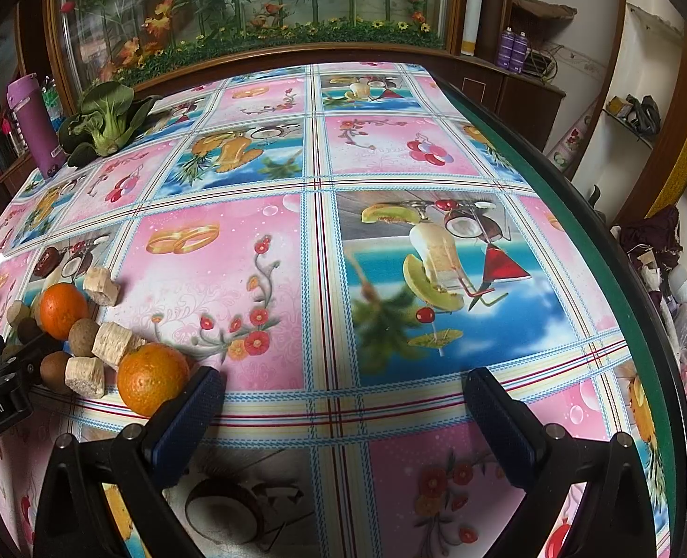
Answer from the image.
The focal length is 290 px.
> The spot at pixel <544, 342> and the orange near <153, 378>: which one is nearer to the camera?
The orange near <153, 378>.
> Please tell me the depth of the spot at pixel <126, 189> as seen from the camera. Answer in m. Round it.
0.20 meters.
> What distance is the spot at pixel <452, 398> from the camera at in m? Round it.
0.10 meters.
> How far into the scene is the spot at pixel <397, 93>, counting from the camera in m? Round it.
0.31 meters.
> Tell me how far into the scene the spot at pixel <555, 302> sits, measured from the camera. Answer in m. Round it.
0.13 meters.
